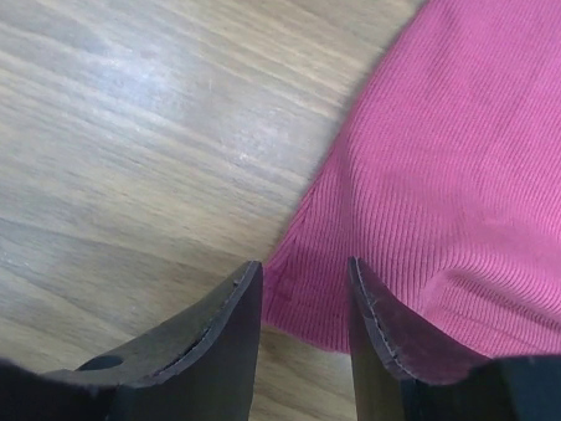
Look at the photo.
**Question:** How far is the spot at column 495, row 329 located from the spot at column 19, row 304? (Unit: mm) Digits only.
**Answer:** 168

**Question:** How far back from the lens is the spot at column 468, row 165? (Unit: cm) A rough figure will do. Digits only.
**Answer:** 18

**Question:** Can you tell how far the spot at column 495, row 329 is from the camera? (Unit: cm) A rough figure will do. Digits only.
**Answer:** 18

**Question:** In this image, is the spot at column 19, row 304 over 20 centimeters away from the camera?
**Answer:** No.

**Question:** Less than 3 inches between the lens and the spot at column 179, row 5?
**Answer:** No.

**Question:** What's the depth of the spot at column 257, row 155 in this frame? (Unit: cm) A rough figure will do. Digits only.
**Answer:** 17

